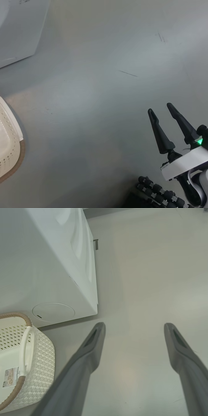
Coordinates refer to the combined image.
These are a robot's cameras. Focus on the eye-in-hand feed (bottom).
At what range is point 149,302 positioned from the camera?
0.475 meters

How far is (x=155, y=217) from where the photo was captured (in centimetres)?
70.0

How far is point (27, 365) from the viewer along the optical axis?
0.335 m

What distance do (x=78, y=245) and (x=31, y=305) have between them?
201mm

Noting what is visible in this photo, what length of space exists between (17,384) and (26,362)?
0.051 metres

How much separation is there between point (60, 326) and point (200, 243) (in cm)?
61.2

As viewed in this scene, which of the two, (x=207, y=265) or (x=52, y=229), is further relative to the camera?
(x=207, y=265)

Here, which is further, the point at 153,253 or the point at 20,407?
the point at 153,253

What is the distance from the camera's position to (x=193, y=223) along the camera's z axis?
614 millimetres

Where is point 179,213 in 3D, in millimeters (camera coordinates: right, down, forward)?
(360, -481, 675)

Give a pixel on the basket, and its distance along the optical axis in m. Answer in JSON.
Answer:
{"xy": [40, 356], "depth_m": 0.381}

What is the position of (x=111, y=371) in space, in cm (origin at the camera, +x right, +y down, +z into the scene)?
(1.8, 15.8, 40.1)

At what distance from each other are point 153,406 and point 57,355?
296 mm

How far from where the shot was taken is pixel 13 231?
0.242 metres

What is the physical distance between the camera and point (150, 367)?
376 millimetres

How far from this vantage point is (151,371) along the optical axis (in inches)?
14.57

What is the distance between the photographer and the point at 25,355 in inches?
12.50

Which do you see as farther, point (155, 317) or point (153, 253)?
point (153, 253)
